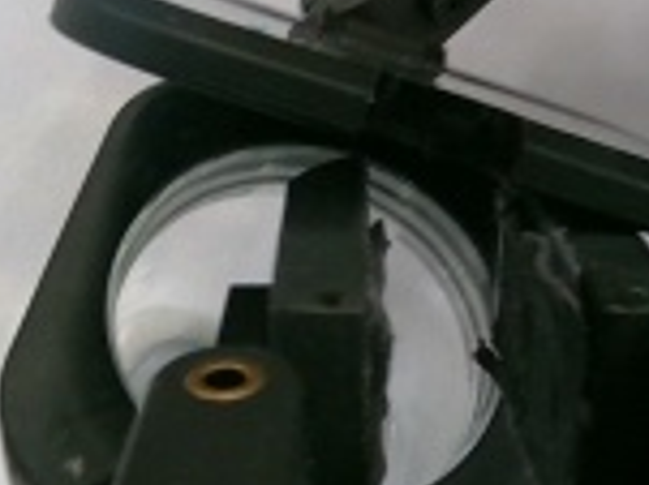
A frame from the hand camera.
Q: Guess how far the spot at <204, 156> is from the lens. Report lengths in centimeters.
A: 14.1
Q: From the viewpoint of this shot, is the spot at <217, 392> under 5 cm away? Write 1 for yes and 0 for no.
A: 0
Q: If you stretched a string from the spot at <96, 379> straight to the spot at <638, 268>, how long would it be? Report lengths in centimeters.
A: 6.0
Q: How far from the camera would you say the spot at <105, 160> is? Report lengths in centimeters.
A: 13.6
Q: The spot at <2, 414> — depth? Report lengths in centimeters.
A: 10.2
